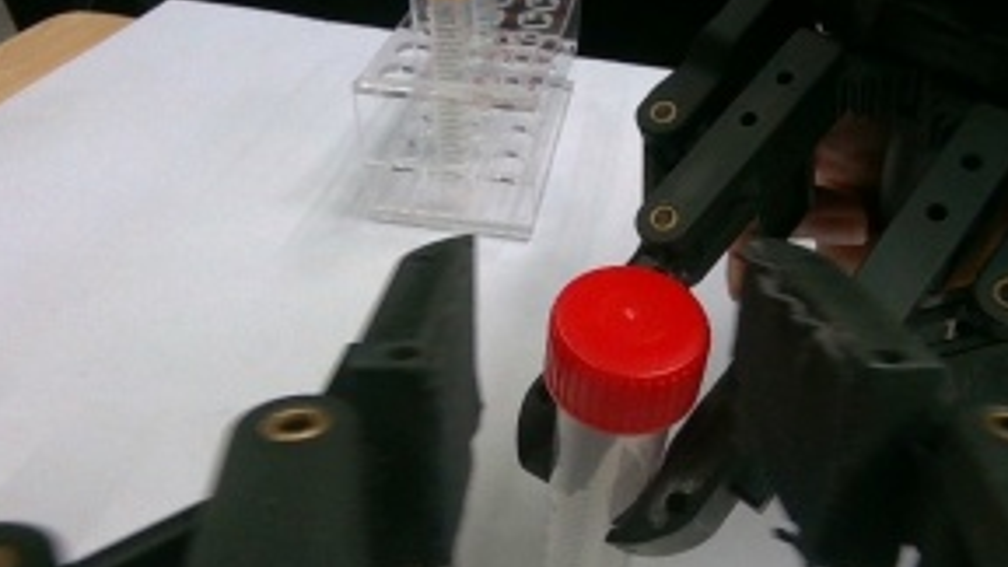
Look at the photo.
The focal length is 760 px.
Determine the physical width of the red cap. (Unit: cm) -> 2.0 cm.
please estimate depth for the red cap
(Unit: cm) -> 9.9 cm.
